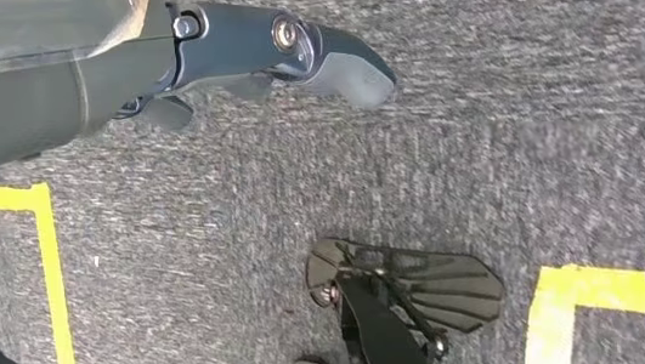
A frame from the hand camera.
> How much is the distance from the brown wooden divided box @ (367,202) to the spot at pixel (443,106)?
not in this picture
> What's the distance between the spot at pixel (527,53) and the spot at pixel (479,185)?
approx. 0.108 m
> How much is the distance from the spot at pixel (508,9) to the spot at pixel (468,317)?
approx. 0.257 m
